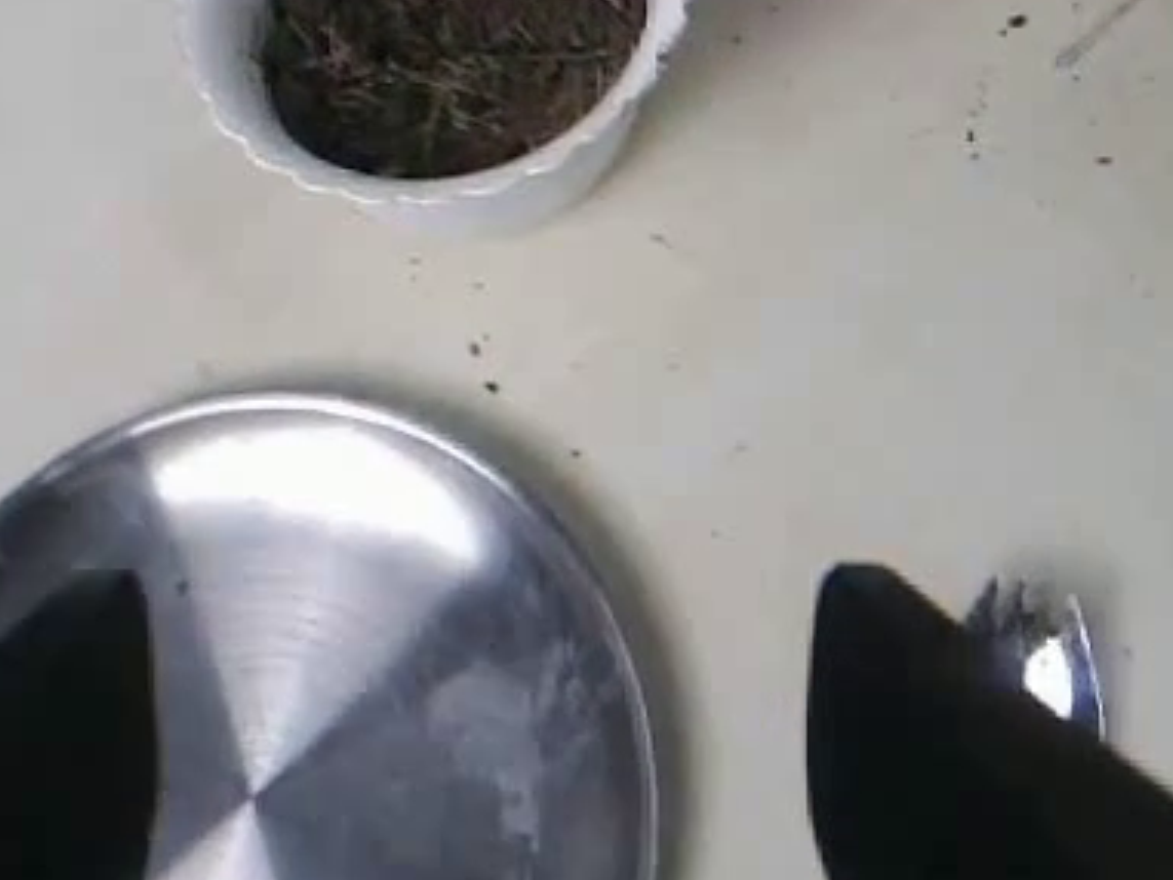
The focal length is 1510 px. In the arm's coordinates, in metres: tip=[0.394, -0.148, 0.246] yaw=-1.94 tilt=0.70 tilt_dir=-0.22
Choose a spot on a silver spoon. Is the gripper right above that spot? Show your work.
Silver spoon: pixel (1029, 626)
Going straight down, the gripper lands at: (599, 767)
Error right in the image ≈ 0.100 m
Error up in the image ≈ 0.031 m
Image right, in the arm's axes = (cos(yaw), sin(yaw)) = (cos(-1.94), sin(-1.94)) = (-0.361, -0.933)
Image up, in the arm's axes = (-sin(yaw), cos(yaw)) = (0.933, -0.361)
Move = error right · image right + error up · image up = 0.100 · (-0.361, -0.933) + 0.031 · (0.933, -0.361) = (-0.007, -0.104) m
Goal = tip + move = (0.394, -0.148) + (-0.007, -0.104) = (0.387, -0.252) m
Distance to move = √((-0.007)² + (-0.104)²) = 0.104 m
Lined up (within 0.02 m)? 0.104 ≥ 0.02, so no
